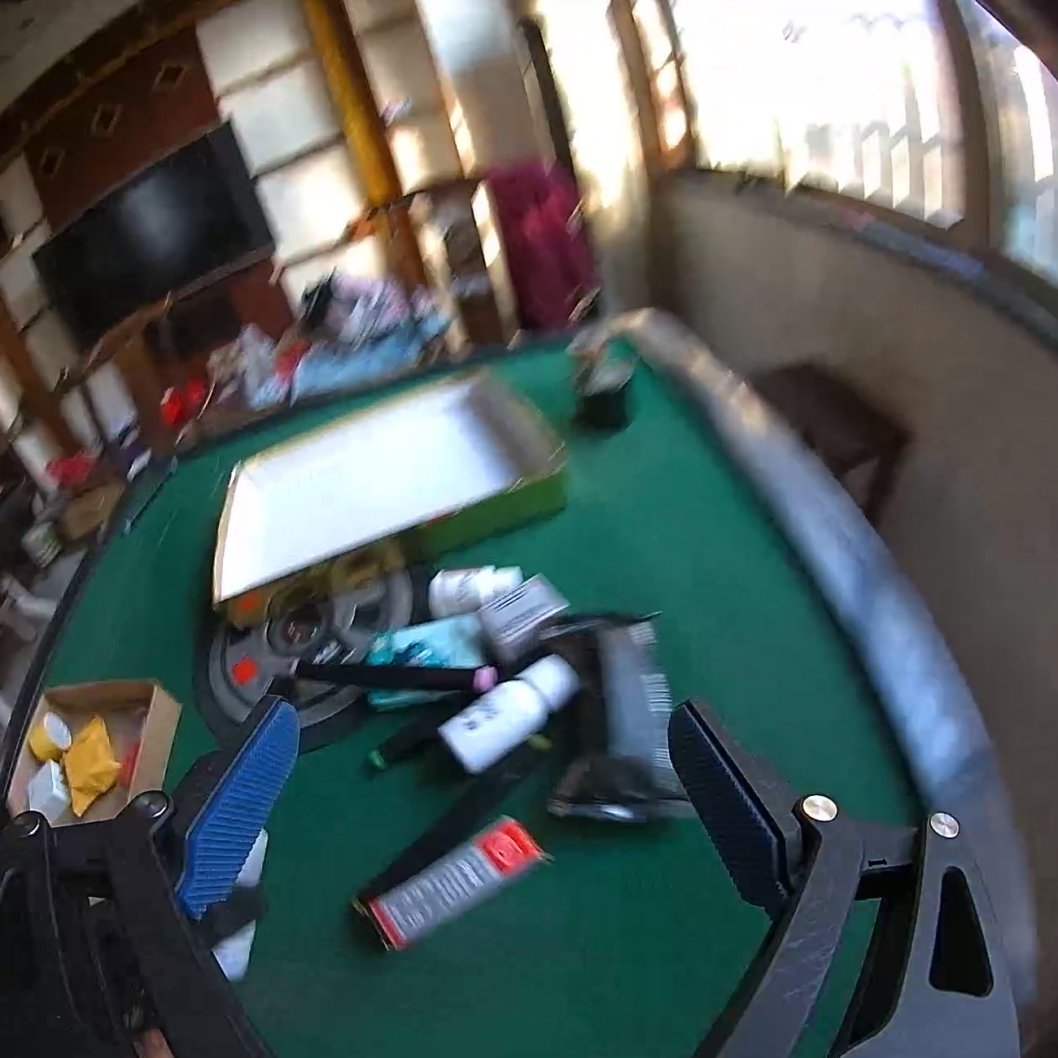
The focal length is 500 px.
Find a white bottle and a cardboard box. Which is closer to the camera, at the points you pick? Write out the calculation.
White bottle: at (514, 710), depth ≈ 26.7 cm
Cardboard box: at (134, 710), depth ≈ 34.8 cm
Depths: 26.7 < 34.8
Closer: white bottle
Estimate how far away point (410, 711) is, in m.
0.32
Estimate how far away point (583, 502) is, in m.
0.41
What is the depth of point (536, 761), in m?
0.27
